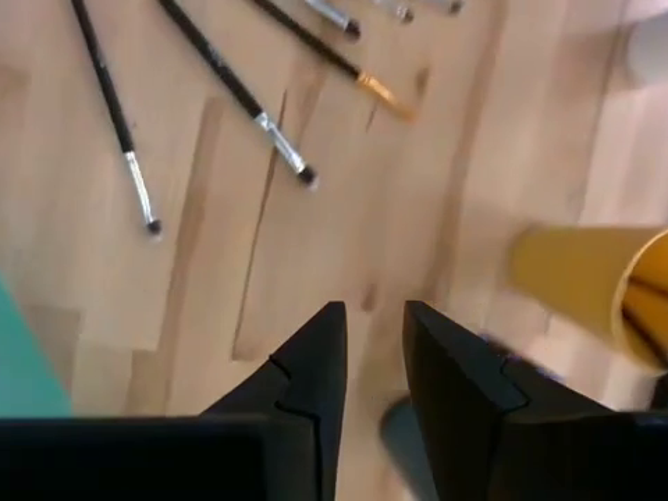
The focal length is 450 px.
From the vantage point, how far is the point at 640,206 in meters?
0.35

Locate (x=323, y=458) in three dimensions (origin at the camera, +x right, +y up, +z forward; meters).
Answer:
(-0.002, -0.033, 0.072)

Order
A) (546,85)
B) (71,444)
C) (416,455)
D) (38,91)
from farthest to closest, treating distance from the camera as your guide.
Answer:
1. (546,85)
2. (416,455)
3. (38,91)
4. (71,444)

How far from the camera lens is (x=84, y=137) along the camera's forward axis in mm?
246

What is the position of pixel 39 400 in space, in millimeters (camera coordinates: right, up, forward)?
(-171, -87, 263)

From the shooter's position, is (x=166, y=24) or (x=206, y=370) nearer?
(x=166, y=24)

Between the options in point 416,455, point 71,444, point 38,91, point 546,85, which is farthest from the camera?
point 546,85

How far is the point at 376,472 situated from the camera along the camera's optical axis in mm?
328

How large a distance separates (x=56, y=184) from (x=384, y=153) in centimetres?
19.1

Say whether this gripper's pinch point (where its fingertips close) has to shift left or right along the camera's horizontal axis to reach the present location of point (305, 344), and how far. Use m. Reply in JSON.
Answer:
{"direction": "left", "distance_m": 0.017}

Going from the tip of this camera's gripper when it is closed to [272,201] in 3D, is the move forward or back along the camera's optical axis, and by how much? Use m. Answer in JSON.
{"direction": "forward", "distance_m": 0.168}

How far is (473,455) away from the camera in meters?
0.07

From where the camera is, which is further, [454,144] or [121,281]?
[454,144]

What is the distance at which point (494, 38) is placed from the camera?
296mm

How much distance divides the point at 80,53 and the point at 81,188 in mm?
71

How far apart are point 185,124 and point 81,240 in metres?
0.09

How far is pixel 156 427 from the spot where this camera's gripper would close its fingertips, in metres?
0.08

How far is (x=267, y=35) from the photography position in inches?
10.27

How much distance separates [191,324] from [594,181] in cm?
30.4

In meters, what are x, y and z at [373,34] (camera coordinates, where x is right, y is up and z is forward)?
(0.024, 0.133, 0.276)

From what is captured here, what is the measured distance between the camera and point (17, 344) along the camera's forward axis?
0.26 metres

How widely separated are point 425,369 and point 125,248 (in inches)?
8.69

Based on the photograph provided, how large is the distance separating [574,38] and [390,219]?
18.3 cm

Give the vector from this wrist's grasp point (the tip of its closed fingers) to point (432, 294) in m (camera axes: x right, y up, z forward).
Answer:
(0.056, -0.013, 0.206)

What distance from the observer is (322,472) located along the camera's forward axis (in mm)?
73

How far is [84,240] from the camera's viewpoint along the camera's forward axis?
0.26 m

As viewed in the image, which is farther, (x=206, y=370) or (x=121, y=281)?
(x=206, y=370)
